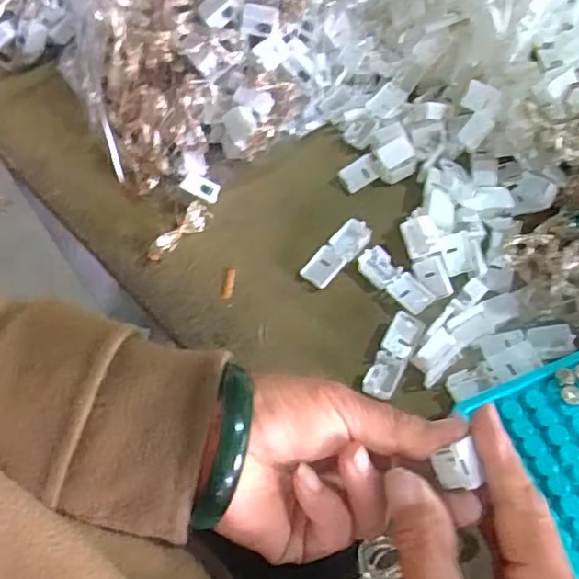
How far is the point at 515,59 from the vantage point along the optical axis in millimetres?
421

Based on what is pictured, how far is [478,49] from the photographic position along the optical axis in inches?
17.40

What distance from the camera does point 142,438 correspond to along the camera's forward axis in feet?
0.82

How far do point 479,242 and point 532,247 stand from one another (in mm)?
33

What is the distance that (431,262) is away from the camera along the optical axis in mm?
399

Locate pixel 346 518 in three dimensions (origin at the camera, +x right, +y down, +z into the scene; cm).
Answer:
(2.4, 9.7, 26.2)

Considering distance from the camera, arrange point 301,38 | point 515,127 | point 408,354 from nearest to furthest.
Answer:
1. point 408,354
2. point 515,127
3. point 301,38

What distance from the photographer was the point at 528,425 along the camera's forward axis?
0.35 metres

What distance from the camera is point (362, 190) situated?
450 mm

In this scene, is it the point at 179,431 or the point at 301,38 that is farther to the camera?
the point at 301,38

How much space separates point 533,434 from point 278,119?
279mm

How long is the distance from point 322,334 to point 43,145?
273mm

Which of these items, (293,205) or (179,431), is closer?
(179,431)

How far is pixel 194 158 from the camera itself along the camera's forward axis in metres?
0.45

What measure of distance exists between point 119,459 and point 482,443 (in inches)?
5.88

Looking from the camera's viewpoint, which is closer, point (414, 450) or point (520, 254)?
point (414, 450)

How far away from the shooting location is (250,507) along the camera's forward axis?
0.26m

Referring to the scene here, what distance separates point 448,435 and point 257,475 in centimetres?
8.2

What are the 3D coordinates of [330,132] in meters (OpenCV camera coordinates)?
(0.032, -0.122, 0.479)

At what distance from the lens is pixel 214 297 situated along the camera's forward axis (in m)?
0.41

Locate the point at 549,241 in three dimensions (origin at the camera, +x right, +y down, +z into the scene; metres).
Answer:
(0.167, -0.031, 0.397)

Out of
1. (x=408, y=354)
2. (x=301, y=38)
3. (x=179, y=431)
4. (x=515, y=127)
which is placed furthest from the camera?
(x=301, y=38)

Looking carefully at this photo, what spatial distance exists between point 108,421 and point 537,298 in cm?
27.8
